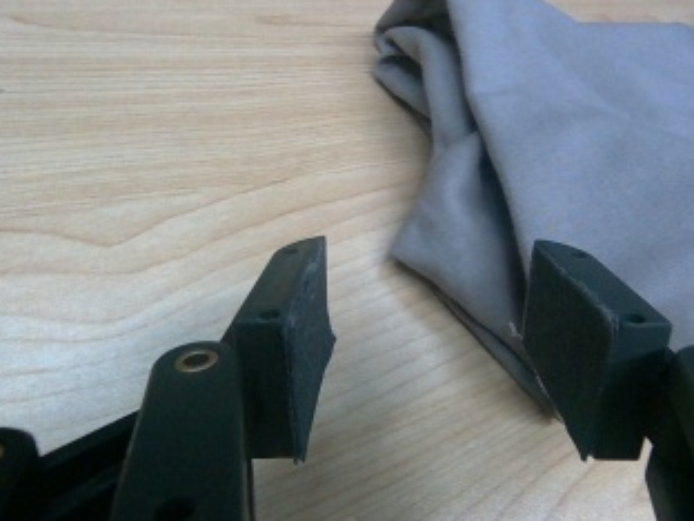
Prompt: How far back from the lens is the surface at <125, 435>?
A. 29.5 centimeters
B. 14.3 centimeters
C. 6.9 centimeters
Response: C

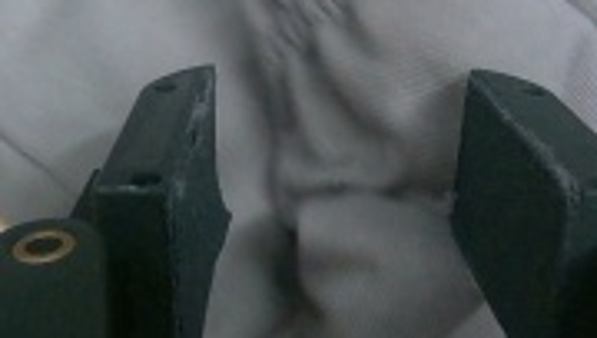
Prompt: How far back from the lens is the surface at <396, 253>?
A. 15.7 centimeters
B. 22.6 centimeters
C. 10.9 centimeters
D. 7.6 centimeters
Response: C

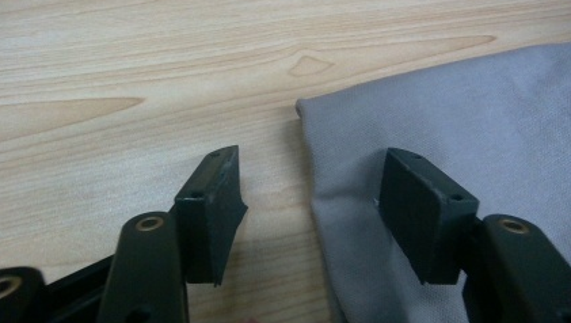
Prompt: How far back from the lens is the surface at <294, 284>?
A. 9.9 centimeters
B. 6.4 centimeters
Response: A

